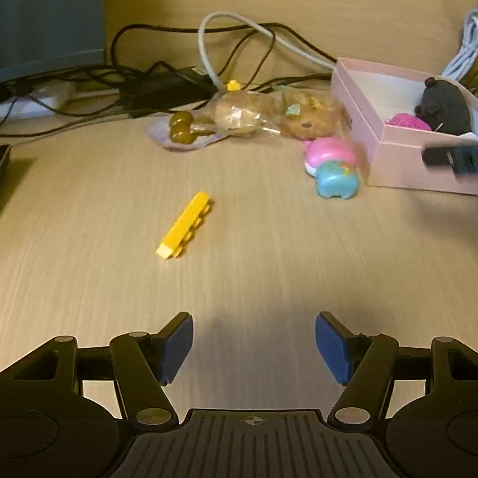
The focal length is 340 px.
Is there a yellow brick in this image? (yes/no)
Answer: Yes
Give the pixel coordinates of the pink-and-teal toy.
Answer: x=332, y=166
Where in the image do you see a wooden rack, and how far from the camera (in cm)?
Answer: No wooden rack visible
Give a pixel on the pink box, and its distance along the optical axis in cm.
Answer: x=406, y=166, 29.7 centimetres
